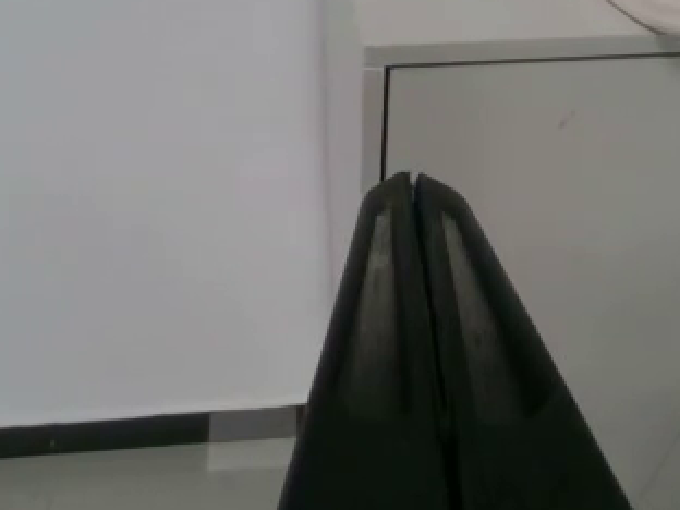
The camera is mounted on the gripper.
[request] The spot at (498, 31) — depth?
[reply] Close to 314mm.
[request] the depth at the spot at (273, 428)?
[reply] The depth is 1047mm.
[request] Which one is deeper in the image, the spot at (83, 44) or the spot at (155, 450)?
[reply] The spot at (155, 450) is the more distant one.
[request] Let me know the depth of the spot at (532, 136).
[reply] Its depth is about 349mm.
[request] How far does the spot at (648, 463) lie from the point of view of this shot?
[reply] Somewhere near 624mm.
[request] need distance the spot at (648, 463) to the spot at (155, 450)
[reply] ~686mm
[request] How far into the scene is the spot at (245, 160), counting from the camera?
[reply] Looks like 712mm.
[request] need distance the spot at (532, 136) to the spot at (498, 31)
[reply] About 59mm apart.
